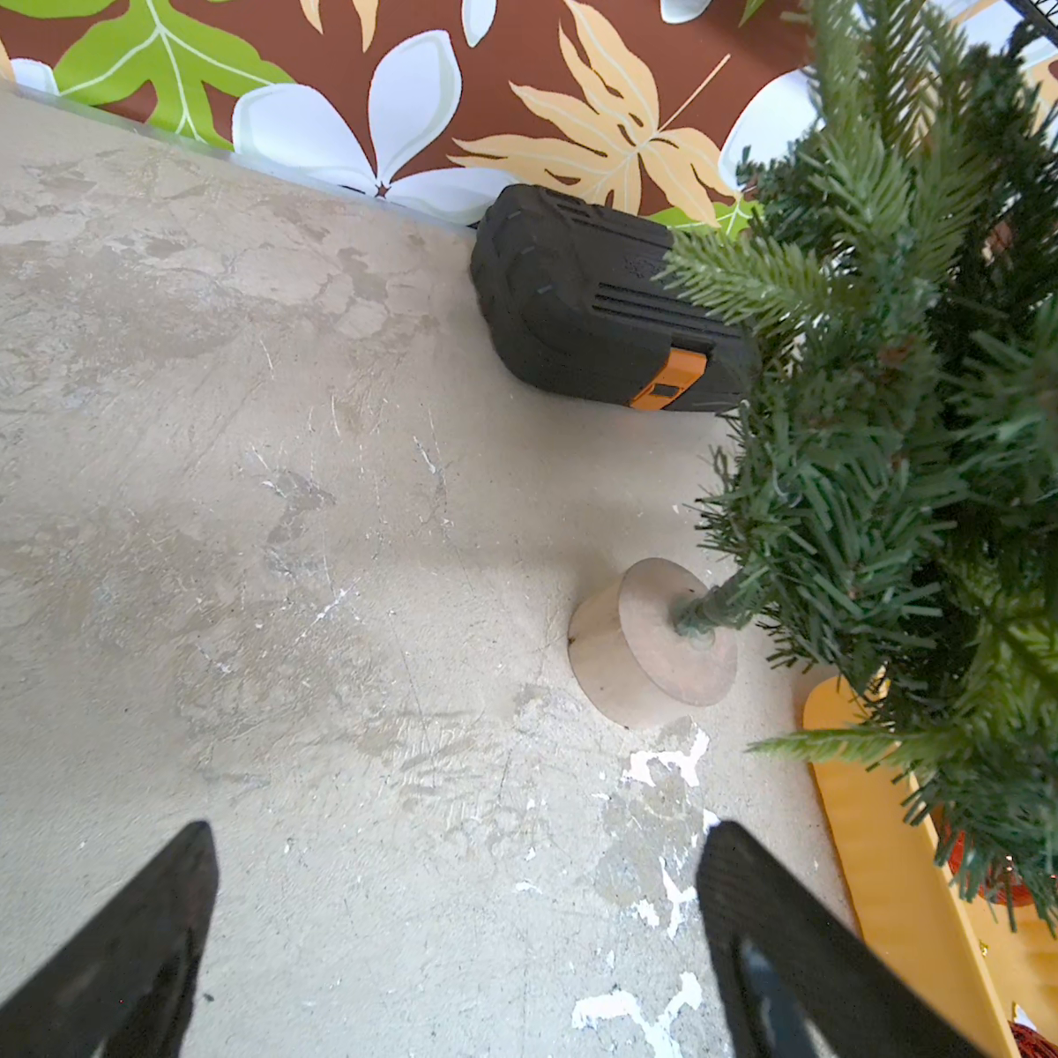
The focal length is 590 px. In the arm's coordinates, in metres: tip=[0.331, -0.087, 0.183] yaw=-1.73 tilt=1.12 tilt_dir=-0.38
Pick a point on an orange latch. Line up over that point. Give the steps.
Orange latch: pixel (688, 365)
Going straight down, the gripper lands at: (277, 917)
Offset right in the picture ≈ 0.225 m
Offset up in the picture ≈ 0.317 m
Picture right, in the arm's axes = (cos(yaw), sin(yaw)) = (cos(-1.73), sin(-1.73)) = (-0.159, -0.987)
Picture up, in the arm's axes = (-sin(yaw), cos(yaw)) = (0.987, -0.159)
Move = offset right * picture right + offset up * picture up = 0.225 * (-0.159, -0.987) + 0.317 * (0.987, -0.159) = (0.277, -0.272) m
Goal = tip + move = (0.331, -0.087) + (0.277, -0.272) = (0.608, -0.359) m
Length of the move = sqrt(0.277^2 + (-0.272)^2) = 0.388 m
Lined up before the move (within 0.02 m)? 0.388 >= 0.02, so no
